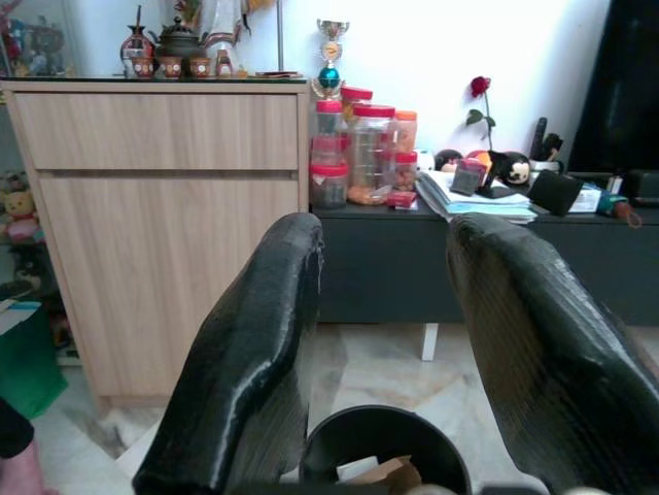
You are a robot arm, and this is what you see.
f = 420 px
Measured from the camera, the point at x=334, y=114 is one hundred four centimetres away.
As the crow flies, the point at x=90, y=178 to the point at x=284, y=46 is seventy-two centimetres.
Seen from the camera, the point at x=125, y=459 lies at a depth of one hundred three centimetres.
Going straight from the point at x=125, y=459 to the point at x=334, y=114 covers one hundred centimetres.
From the lens, the point at x=406, y=388 is about one hundred twenty-six centimetres away.
The point at x=284, y=46 lies at roughly one hundred twenty-nine centimetres from the camera.
Measured from the camera, the point at x=77, y=94 is eighty centimetres away.
